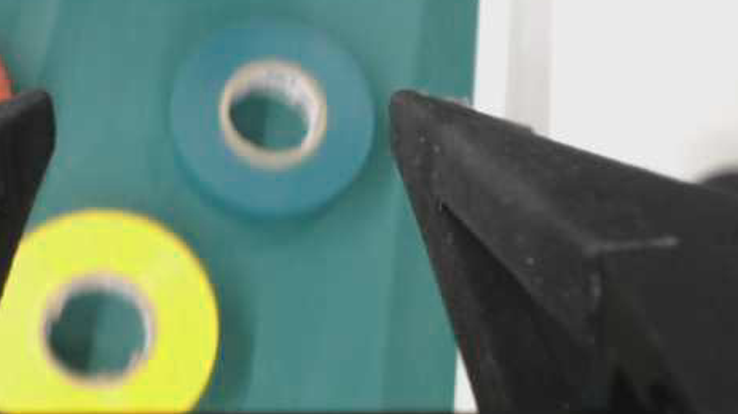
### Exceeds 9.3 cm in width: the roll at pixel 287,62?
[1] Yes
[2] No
2

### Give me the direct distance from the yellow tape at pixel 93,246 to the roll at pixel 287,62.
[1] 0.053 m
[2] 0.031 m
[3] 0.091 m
3

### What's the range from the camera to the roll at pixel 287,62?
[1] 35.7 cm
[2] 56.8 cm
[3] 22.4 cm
1

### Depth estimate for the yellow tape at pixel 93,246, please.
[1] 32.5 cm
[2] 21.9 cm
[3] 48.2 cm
1

